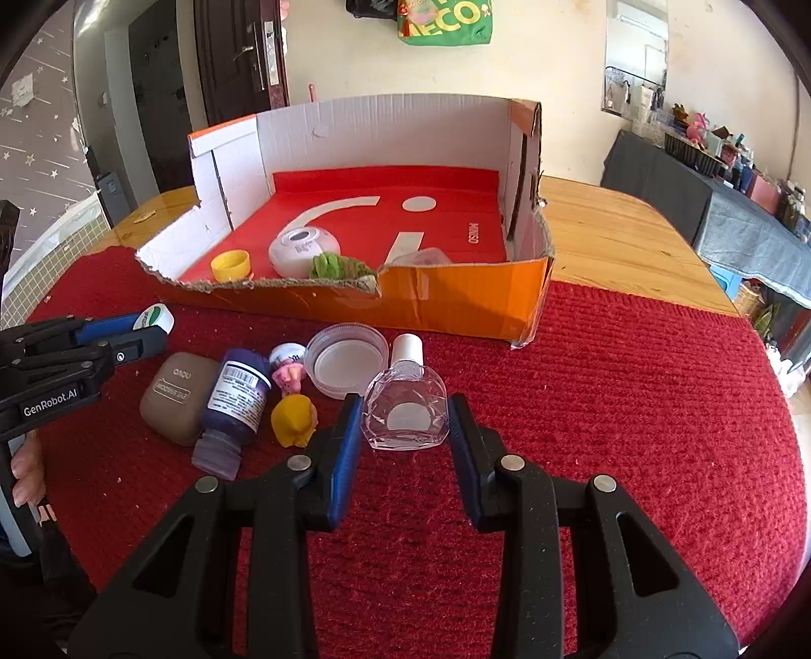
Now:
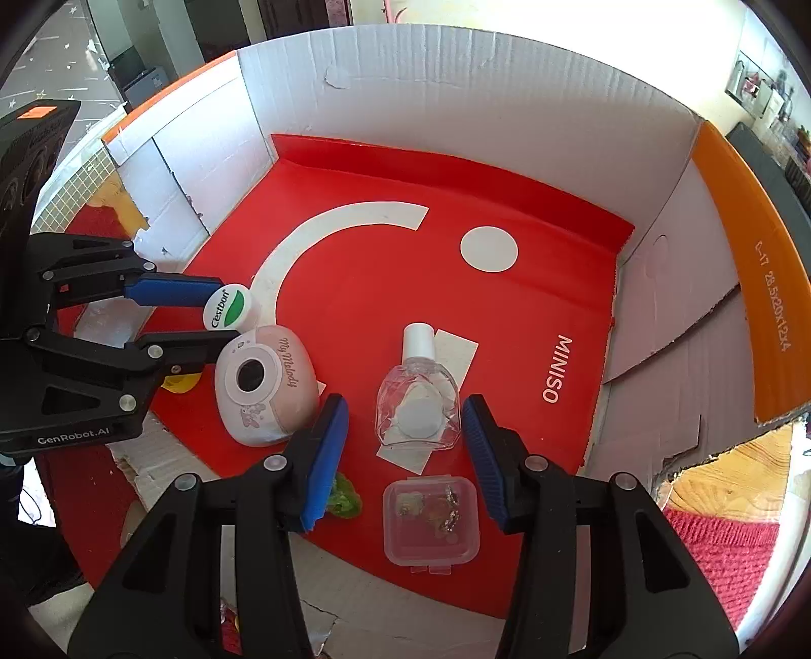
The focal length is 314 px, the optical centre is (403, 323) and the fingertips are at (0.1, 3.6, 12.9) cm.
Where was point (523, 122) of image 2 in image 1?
[424, 136]
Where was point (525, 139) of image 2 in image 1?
[427, 144]
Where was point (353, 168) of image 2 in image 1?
[328, 187]
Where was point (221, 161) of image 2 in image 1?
[244, 182]
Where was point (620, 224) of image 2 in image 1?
[490, 173]
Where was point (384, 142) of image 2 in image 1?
[348, 165]
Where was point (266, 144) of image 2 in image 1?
[267, 182]
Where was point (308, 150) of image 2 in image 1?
[299, 180]
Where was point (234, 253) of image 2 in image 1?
[252, 237]
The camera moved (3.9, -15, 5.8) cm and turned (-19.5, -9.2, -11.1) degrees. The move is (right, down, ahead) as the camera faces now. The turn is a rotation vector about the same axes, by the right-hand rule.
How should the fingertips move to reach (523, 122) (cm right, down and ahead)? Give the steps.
In image 1: (424, 136)
Lens distortion: too large to triangulate
Depth by eye ≈ 12.5 cm
Right of the camera ≈ 6.0 cm
Down from the camera ≈ -10.0 cm
Offset = (right, down, depth) − fingertips = (6.0, -10.0, 12.5) − (0.1, 3.6, 12.9) = (5.9, -13.6, -0.4) cm
Between the fingers? no
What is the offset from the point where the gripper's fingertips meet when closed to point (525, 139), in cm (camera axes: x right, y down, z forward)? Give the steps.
In image 1: (427, 144)
Lens distortion: too large to triangulate
Depth by eye ≈ 13.2 cm
Right of the camera ≈ 6.3 cm
Down from the camera ≈ -9.4 cm
Offset = (right, down, depth) − fingertips = (6.3, -9.4, 13.2) − (0.1, 3.6, 12.9) = (6.2, -13.0, 0.3) cm
Between the fingers? no
